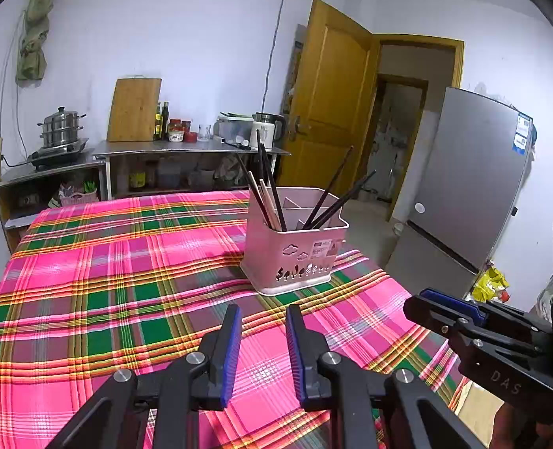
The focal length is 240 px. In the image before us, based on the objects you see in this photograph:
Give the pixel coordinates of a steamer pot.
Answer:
(58,127)

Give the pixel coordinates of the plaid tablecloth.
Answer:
(118, 288)

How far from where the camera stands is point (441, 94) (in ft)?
6.89

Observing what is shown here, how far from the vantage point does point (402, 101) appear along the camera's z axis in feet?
9.56

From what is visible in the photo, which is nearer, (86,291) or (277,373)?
(277,373)

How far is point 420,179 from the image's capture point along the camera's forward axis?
264.5cm

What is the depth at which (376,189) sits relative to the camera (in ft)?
12.30

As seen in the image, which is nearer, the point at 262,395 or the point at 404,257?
the point at 262,395

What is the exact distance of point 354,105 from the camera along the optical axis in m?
1.79

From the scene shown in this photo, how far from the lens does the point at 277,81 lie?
1.74 metres

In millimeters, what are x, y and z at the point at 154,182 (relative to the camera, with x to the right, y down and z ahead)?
(-824, -304, 1488)

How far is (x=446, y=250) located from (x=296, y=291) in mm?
997

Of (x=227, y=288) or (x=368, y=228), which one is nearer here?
(x=227, y=288)

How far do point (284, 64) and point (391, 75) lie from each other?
6.441 ft

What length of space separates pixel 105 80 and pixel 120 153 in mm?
682

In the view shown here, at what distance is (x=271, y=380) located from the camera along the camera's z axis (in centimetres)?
23.1

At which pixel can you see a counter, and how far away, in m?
(189, 149), 1.238 m

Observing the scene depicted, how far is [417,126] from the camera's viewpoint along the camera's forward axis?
2526 mm

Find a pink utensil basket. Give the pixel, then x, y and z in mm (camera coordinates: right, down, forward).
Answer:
(296,256), at (30, 46, 355)

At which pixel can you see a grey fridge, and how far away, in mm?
[470,194], 845 mm

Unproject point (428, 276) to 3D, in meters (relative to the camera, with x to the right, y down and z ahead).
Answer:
(0.783, 0.243, 1.045)

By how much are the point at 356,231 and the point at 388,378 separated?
2570 millimetres
